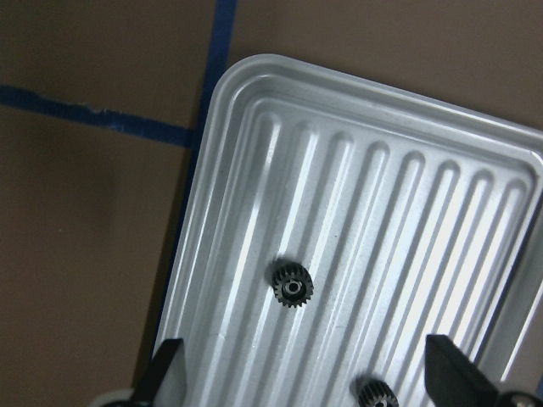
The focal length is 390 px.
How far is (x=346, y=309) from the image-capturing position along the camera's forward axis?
0.216 m

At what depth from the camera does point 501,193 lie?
0.665 feet

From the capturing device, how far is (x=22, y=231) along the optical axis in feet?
0.675

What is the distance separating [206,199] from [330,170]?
0.064m

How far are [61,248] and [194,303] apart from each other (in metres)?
0.076

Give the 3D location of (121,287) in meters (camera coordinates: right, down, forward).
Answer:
(-0.081, 0.045, 0.212)

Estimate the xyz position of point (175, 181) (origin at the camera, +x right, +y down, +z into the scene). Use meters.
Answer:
(-0.049, -0.011, 0.198)

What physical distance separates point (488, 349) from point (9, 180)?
0.272 meters

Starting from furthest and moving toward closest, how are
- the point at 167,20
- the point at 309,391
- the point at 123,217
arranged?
the point at 309,391
the point at 123,217
the point at 167,20

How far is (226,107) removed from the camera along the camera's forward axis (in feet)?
0.623

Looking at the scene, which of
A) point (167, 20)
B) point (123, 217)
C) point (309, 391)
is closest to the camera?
point (167, 20)

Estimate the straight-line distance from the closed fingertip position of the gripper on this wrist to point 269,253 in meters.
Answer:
0.058

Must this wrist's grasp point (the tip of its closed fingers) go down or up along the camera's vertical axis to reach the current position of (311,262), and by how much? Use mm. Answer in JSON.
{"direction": "up", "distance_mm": 26}

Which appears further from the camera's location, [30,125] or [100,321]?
[100,321]

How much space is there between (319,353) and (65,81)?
19.2cm

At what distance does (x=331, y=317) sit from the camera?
0.710 feet

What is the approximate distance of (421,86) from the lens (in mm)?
189

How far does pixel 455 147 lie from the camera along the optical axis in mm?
196

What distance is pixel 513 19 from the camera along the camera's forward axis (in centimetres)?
18.5

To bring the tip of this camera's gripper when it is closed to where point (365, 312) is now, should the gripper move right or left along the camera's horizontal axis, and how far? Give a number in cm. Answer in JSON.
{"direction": "right", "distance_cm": 3.9}

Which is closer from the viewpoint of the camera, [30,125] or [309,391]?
[30,125]

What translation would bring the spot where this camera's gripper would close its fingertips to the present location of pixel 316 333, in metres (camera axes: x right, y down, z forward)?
(0.012, 0.014, 0.058)

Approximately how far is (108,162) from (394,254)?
0.508 feet

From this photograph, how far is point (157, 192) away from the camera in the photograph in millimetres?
200

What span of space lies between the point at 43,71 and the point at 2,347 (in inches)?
6.03

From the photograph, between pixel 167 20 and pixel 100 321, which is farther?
pixel 100 321

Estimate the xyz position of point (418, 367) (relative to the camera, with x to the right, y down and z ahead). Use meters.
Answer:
(0.083, 0.093, 0.224)
